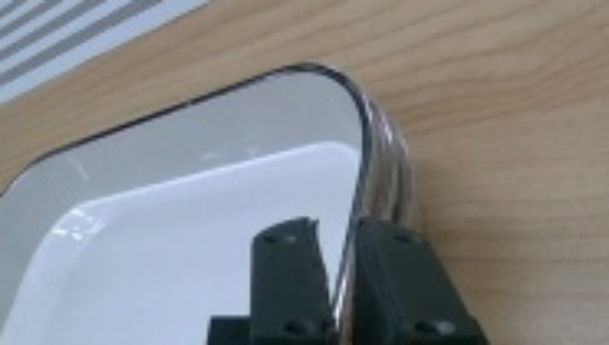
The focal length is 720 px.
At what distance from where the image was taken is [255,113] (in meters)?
0.17

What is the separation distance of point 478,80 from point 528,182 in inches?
1.27

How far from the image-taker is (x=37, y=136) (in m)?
0.31

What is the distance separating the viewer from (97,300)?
0.20 meters

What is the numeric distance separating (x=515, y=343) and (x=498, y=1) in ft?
0.28

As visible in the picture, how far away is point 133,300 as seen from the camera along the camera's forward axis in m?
0.19

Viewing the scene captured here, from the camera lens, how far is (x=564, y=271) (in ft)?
0.42

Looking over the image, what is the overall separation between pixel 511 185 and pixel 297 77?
5.0 cm

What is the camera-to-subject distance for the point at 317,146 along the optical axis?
170 millimetres

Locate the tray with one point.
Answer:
[136,287]

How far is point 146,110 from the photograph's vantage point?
0.26 meters

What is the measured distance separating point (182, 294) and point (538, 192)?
3.55 inches

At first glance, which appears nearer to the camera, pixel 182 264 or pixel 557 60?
pixel 557 60

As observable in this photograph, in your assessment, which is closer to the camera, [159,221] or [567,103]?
[567,103]

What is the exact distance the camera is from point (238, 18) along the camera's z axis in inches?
9.78

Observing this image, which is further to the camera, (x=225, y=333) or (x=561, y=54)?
(x=561, y=54)

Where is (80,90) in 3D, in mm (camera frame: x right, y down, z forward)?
(-96, -35, 306)

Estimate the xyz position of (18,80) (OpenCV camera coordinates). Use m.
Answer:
(-0.147, -0.047, 0.366)
